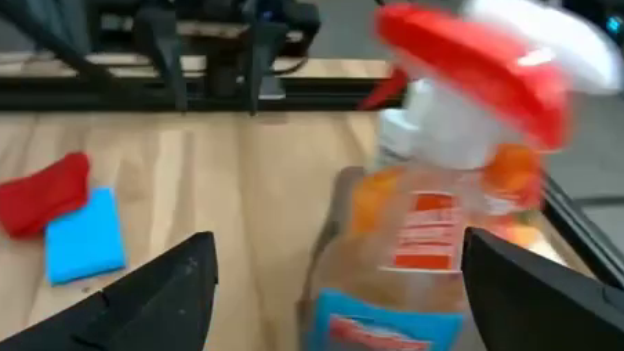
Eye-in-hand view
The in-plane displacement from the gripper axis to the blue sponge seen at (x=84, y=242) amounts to 213 millimetres left and 141 millimetres down.
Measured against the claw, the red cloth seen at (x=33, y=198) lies left.
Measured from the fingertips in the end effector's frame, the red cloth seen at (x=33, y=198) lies 283 millimetres left, 117 millimetres down and 316 millimetres forward.
